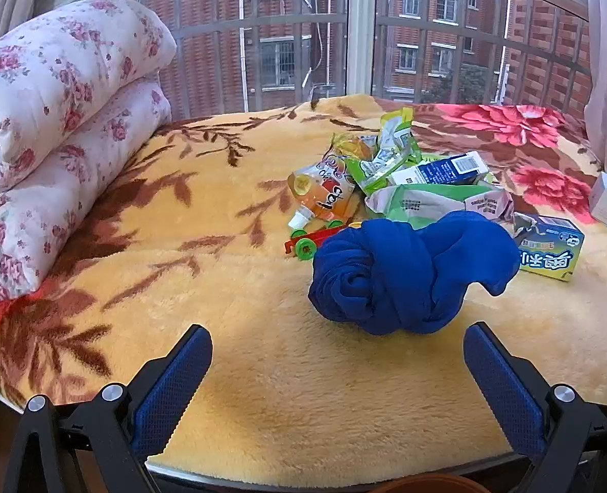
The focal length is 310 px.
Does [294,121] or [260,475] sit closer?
[260,475]

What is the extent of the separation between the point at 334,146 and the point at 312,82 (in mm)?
459

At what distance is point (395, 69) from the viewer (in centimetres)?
68.4

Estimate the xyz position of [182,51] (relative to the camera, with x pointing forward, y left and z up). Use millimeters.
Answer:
(690, 345, 522)

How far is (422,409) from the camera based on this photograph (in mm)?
166

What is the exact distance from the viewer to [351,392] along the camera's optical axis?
18.0 cm

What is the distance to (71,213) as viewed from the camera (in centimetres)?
32.2

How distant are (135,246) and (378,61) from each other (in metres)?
0.661

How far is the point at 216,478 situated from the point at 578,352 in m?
0.281

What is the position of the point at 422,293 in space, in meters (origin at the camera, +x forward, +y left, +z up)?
(0.166, -0.066, -0.027)

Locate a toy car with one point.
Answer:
[309,242]

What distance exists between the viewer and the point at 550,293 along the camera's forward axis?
22.1cm

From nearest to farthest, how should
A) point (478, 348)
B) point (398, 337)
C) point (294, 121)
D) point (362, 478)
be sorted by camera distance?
point (478, 348), point (362, 478), point (398, 337), point (294, 121)

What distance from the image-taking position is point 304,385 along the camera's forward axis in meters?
0.186

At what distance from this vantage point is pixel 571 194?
1.278 ft

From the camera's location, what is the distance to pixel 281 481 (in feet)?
0.526

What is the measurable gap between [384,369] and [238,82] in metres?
0.798
